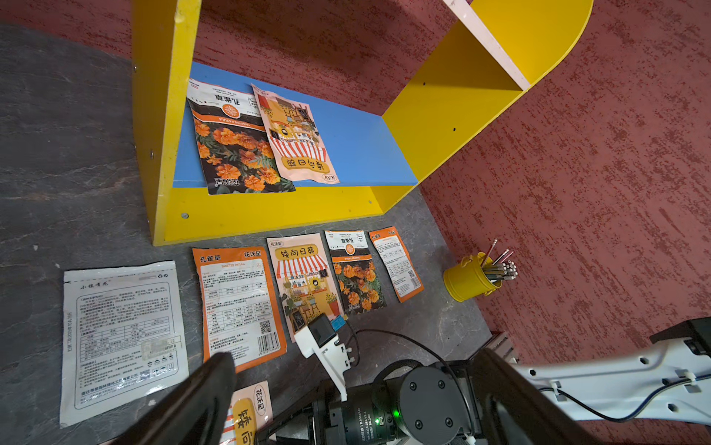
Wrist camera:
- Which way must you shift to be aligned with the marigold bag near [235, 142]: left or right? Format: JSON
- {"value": "left"}
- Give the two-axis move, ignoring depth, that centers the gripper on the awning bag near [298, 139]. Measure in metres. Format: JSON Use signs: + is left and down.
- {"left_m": 0.088, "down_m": -0.015}
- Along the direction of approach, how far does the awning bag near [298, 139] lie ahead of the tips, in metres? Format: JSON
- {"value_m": 0.356}
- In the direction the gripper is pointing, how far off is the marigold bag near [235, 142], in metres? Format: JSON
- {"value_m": 0.277}
